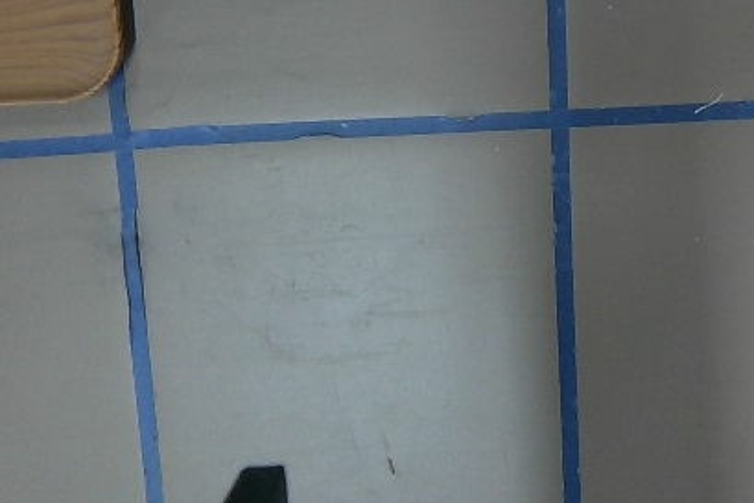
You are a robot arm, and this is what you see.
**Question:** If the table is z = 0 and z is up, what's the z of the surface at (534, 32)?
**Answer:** Its height is 0 millimetres.

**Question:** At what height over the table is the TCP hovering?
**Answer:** I'd estimate 313 millimetres.

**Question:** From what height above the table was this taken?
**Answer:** The camera is at 466 millimetres.

